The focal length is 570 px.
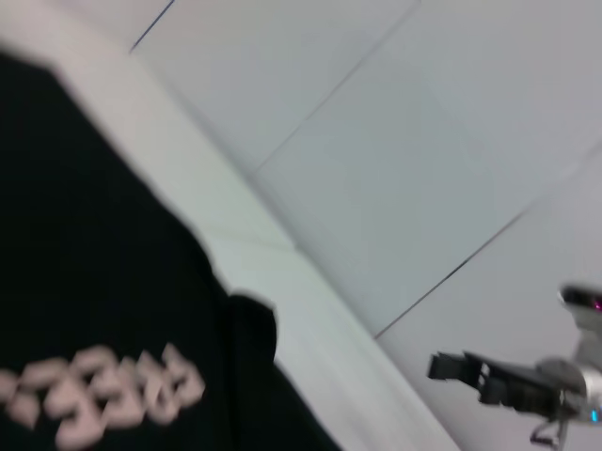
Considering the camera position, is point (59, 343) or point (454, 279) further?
point (454, 279)

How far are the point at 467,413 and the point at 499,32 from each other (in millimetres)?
582

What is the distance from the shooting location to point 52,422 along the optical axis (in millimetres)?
298

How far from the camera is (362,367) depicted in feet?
2.51

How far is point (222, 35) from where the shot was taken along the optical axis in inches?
42.20

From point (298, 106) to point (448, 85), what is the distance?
0.26 meters

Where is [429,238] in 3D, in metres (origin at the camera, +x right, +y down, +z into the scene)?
(0.213, 0.015, 0.905)

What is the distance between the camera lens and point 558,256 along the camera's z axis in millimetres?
835

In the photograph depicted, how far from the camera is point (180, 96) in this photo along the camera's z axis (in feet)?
3.60

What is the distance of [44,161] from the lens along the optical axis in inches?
20.28

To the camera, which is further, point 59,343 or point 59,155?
point 59,155

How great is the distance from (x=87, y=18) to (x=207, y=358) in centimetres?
80.1

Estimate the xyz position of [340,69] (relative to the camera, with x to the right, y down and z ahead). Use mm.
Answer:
(78, -273, 984)

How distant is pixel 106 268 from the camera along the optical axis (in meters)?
0.46

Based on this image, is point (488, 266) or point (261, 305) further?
point (488, 266)

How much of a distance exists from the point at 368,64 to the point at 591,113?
0.35 meters

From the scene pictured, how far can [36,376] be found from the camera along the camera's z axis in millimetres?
315
